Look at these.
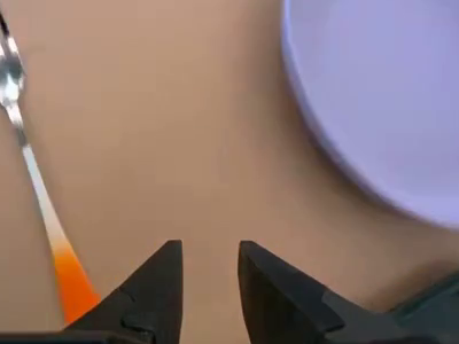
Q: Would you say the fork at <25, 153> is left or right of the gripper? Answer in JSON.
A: {"estimate": "left"}
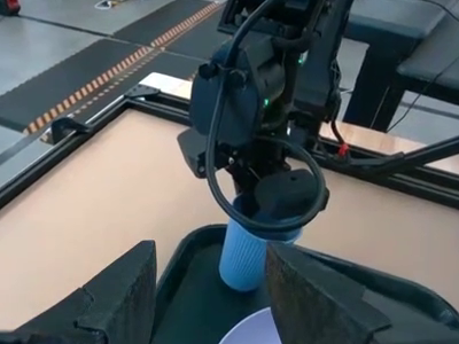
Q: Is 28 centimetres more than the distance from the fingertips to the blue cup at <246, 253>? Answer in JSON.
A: {"estimate": false}
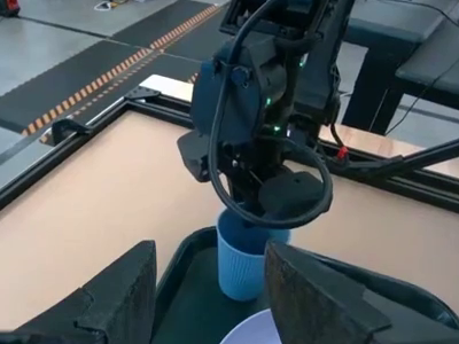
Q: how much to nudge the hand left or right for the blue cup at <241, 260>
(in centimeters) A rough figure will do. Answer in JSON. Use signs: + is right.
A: {"right_cm": 6}
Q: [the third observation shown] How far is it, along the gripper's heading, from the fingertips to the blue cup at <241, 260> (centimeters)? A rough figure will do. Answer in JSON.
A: {"estimate_cm": 29}
